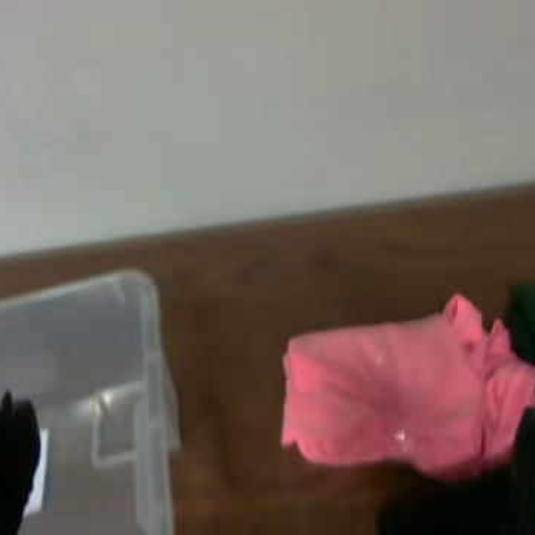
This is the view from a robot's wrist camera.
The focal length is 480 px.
**Question:** Check: the pink garment at (413, 393) lies to the left of the end effector?
1: No 2: Yes
**Answer:** 1: No

**Question:** Along the viewing direction, how far away is the pink garment at (413, 393)?
1: 244 millimeters 2: 384 millimeters
**Answer:** 2: 384 millimeters

